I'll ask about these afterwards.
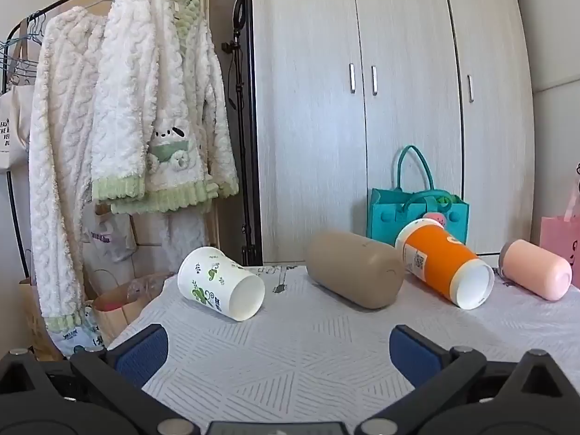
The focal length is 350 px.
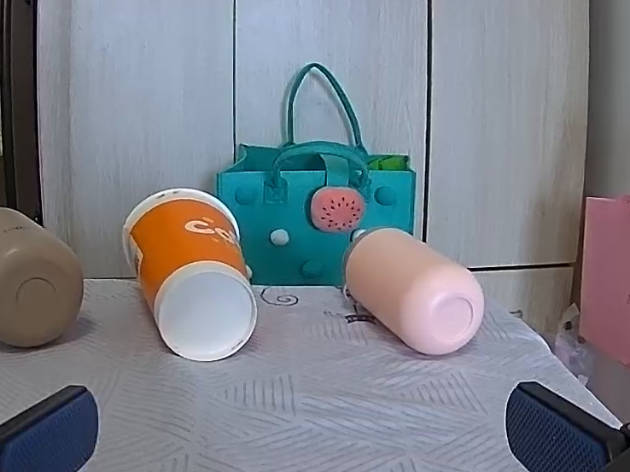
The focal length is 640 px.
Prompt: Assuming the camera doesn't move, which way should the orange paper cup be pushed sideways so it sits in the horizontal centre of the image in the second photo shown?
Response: right

